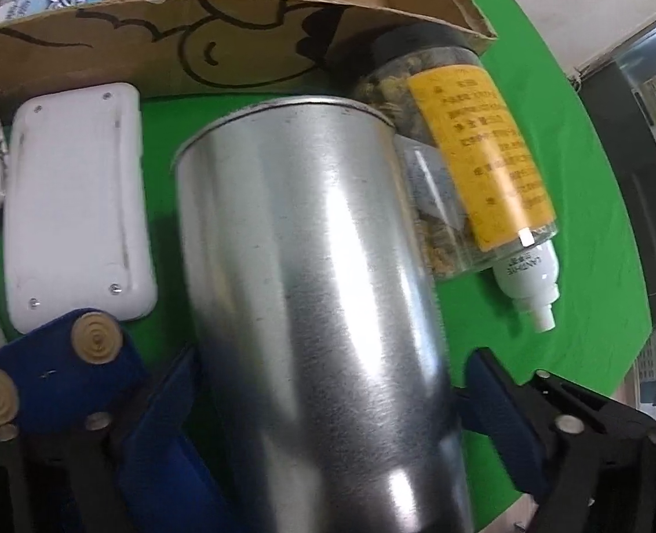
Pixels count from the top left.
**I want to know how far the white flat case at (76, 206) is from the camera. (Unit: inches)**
~4.4 inches.

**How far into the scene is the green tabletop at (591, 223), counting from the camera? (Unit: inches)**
~12.3 inches.

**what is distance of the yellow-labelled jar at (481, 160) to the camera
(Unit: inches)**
~5.2 inches.

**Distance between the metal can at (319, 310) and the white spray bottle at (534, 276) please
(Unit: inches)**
~7.1 inches.

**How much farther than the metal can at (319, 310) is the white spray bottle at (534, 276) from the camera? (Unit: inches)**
~4.6 inches.

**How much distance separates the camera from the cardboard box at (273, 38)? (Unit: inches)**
~5.3 inches.

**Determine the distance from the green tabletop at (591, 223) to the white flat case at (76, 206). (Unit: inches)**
~17.2 inches.

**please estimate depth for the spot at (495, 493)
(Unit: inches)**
~7.5 inches.

